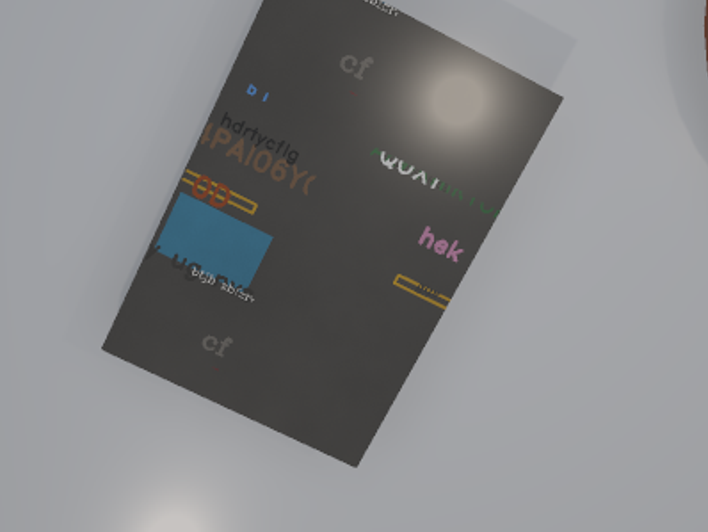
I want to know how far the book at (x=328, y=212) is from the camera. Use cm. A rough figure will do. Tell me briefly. Somewhere near 34 centimetres.
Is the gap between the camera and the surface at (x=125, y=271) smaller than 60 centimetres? yes
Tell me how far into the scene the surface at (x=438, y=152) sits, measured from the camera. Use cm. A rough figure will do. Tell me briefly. 34 centimetres from the camera.
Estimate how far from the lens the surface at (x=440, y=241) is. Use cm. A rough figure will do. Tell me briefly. Estimated at 35 centimetres.
